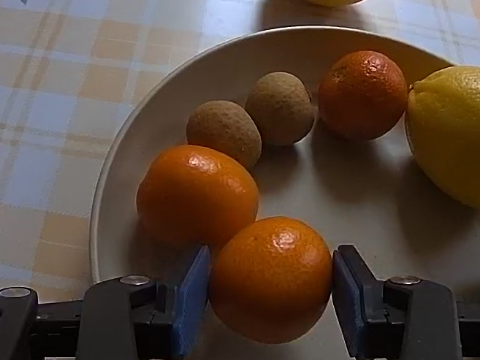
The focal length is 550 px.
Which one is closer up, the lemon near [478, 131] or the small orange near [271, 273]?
Pretty sure it's the small orange.
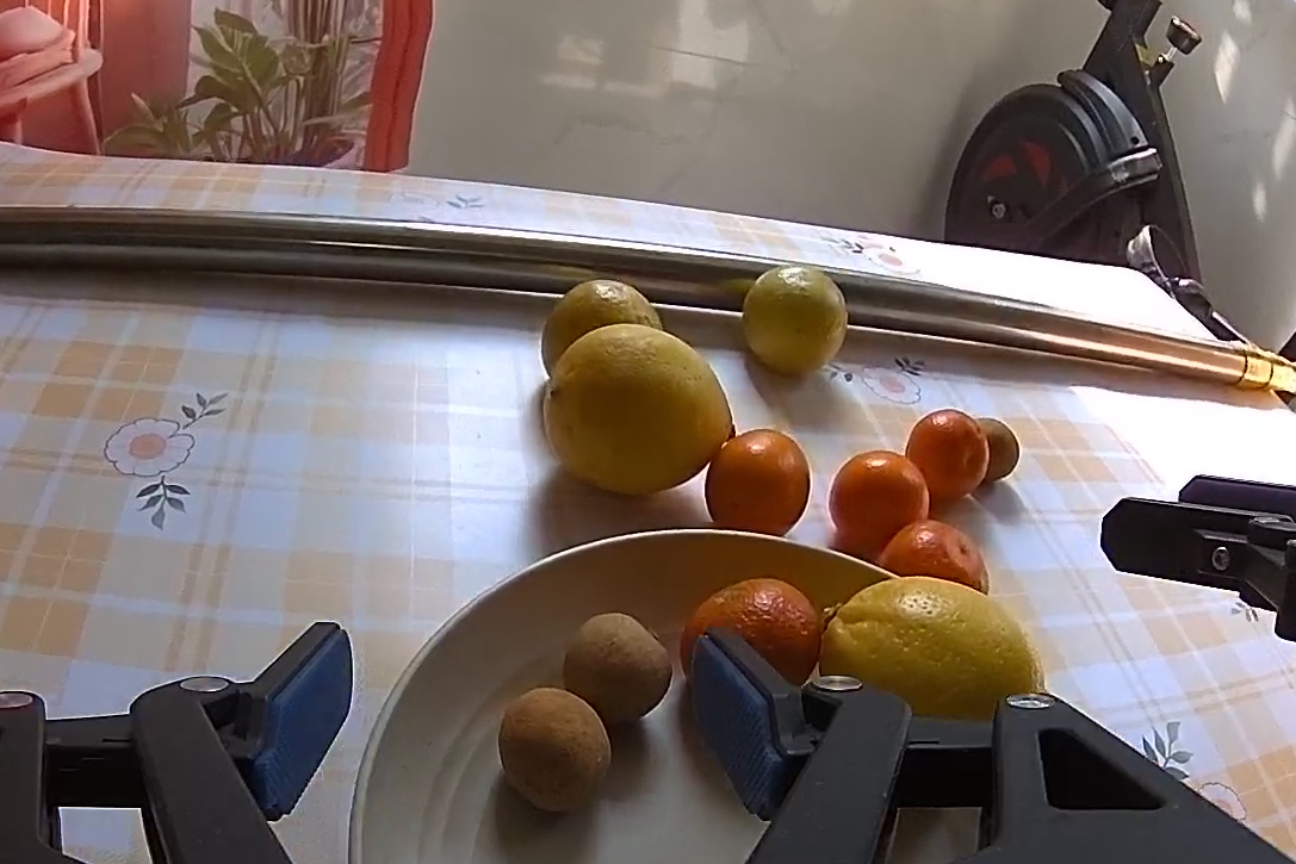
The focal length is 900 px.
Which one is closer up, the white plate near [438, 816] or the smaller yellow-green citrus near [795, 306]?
Pretty sure it's the white plate.
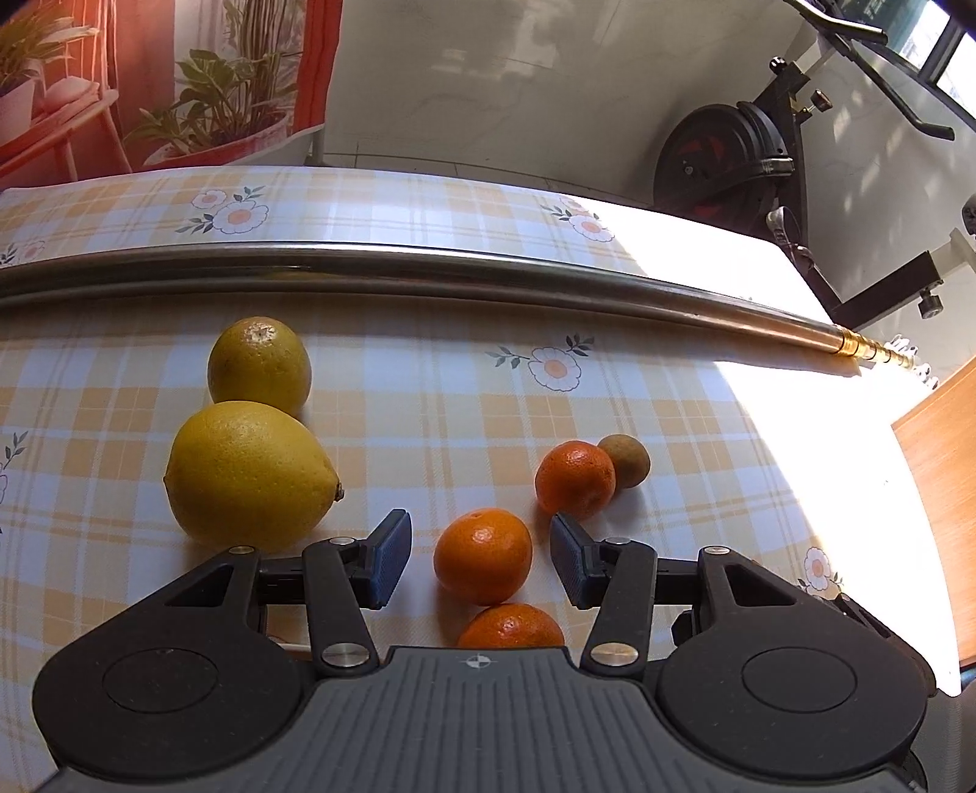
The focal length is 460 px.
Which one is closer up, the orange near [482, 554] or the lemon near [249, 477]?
Pretty sure it's the lemon.
